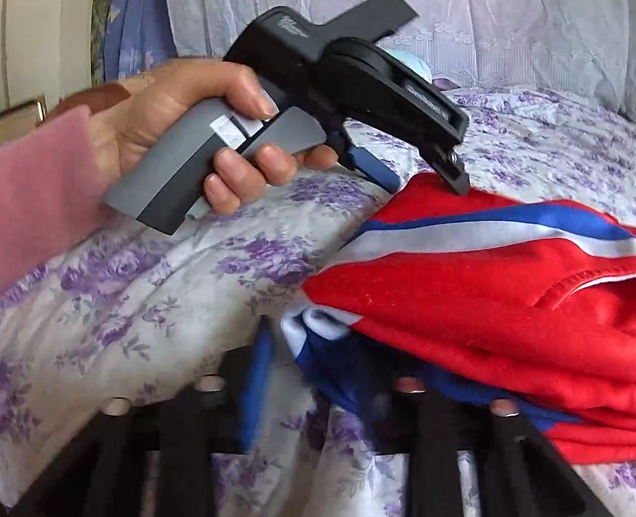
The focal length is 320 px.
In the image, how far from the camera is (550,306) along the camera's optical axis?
9.0 cm

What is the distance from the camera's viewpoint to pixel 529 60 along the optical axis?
56.8 cm

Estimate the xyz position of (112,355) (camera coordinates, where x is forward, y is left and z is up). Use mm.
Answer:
(104, 82, -40)

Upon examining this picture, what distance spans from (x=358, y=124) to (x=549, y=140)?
0.463 metres

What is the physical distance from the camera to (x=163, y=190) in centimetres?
13.8

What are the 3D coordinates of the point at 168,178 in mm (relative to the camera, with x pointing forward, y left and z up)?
(138, 72, 38)

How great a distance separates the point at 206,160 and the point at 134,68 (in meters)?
1.408

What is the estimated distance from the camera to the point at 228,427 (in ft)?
0.225

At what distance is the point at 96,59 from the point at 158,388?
1801mm

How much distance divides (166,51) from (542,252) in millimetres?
1371

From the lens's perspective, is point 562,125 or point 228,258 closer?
point 228,258

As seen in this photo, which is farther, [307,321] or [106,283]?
[106,283]

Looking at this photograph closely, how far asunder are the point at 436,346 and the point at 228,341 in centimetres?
7.6

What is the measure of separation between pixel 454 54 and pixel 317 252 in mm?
839

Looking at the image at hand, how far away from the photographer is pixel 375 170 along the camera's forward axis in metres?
0.257

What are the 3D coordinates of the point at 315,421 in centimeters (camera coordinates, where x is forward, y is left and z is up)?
(10.4, 0.0, -5.9)

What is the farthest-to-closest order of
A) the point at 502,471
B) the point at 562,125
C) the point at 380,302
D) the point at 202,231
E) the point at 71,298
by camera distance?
the point at 562,125
the point at 202,231
the point at 71,298
the point at 380,302
the point at 502,471

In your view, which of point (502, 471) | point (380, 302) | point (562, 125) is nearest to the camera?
point (502, 471)

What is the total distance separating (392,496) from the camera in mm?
82

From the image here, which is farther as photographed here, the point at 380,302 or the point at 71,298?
the point at 71,298

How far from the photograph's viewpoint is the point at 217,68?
132mm

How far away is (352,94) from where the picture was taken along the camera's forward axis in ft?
0.475

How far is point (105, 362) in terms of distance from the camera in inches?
3.97
